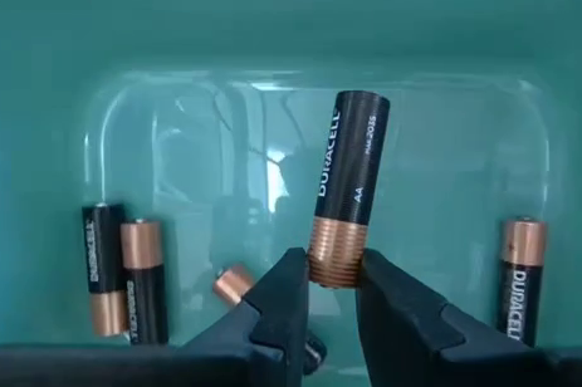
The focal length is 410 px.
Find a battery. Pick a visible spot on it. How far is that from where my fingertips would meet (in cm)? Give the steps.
Where the fingertips would meet: pixel (334, 270), depth ≈ 11.0 cm
Battery: pixel (347, 187), depth ≈ 9.8 cm
Ahead = object depth - fingertip depth = 9.8 - 11.0 = -1.2 cm
Right of the fingertips ≈ 0.2 cm
Down from the fingertips ≈ -2.2 cm
Straight-line distance = √(ahead² + right² + down²) = √((-1.2)² + 0.2² + (-2.2)²) = 2.5 cm
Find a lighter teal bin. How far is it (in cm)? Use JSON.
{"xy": [135, 88], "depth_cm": 14.7}
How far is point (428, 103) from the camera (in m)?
0.146
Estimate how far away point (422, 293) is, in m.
0.078
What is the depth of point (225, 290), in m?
0.146
